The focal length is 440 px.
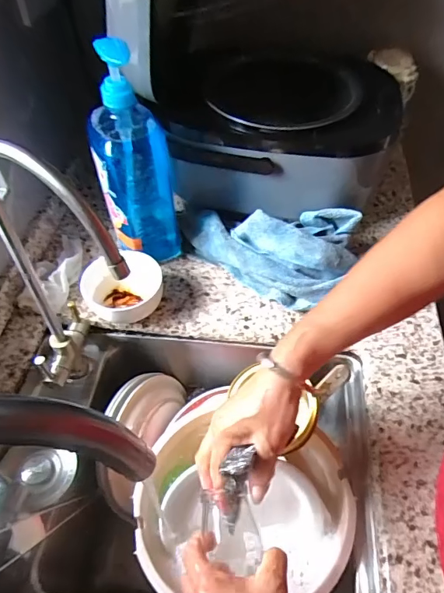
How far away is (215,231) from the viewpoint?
630mm

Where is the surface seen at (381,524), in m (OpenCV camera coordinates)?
(0.163, 0.233, 0.439)

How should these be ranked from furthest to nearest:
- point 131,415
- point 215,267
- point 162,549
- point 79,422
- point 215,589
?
point 215,267 > point 131,415 > point 162,549 > point 215,589 > point 79,422

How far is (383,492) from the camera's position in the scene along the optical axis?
0.454 meters

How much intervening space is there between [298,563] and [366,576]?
111 millimetres

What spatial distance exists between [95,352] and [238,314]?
0.683ft

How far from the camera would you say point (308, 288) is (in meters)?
0.576

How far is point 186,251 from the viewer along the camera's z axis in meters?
0.690

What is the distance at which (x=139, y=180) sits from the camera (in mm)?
553

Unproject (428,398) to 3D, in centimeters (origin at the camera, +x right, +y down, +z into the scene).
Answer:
(25.0, 12.3, 51.9)

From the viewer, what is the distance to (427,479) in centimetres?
46.0

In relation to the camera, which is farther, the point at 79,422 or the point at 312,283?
the point at 312,283

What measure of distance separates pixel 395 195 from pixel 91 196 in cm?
52.9

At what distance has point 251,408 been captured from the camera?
36.9cm

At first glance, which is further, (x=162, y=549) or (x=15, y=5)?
(x=15, y=5)

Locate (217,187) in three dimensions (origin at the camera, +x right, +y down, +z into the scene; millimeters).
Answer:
(-5, -158, 641)

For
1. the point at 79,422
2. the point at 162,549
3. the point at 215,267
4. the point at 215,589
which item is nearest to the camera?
the point at 79,422

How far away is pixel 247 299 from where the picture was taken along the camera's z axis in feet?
2.042

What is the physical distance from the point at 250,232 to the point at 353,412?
0.274 meters

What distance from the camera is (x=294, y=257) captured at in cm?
57.9

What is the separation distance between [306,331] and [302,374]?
0.038m

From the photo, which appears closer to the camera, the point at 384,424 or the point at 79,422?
the point at 79,422

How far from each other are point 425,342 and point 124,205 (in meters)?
0.431
